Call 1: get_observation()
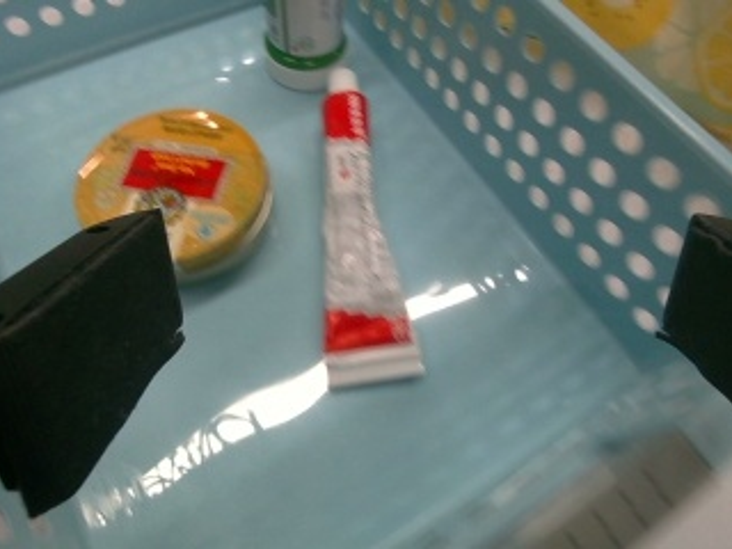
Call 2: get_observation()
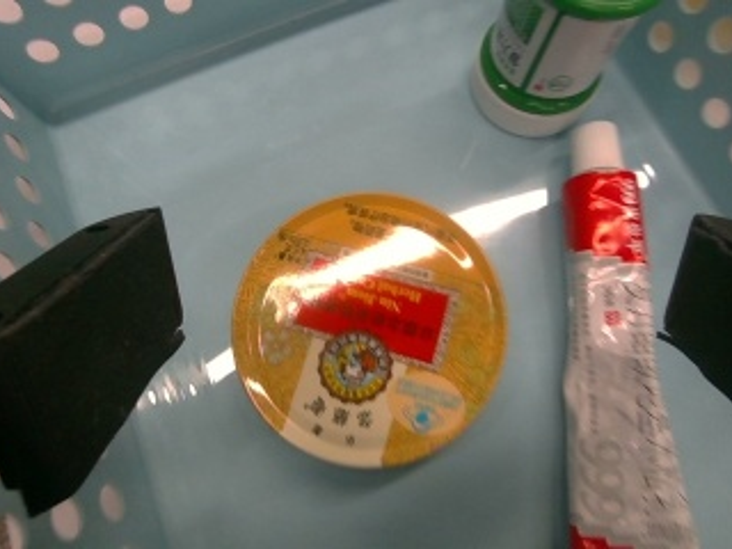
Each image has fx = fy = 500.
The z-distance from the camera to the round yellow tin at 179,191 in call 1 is 18.6 cm.
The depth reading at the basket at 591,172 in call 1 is 16.2 cm.
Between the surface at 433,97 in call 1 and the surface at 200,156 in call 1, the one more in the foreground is the surface at 200,156 in call 1.
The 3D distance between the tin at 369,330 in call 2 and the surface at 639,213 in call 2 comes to 8.2 cm.
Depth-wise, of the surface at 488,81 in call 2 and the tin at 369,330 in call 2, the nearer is the tin at 369,330 in call 2.
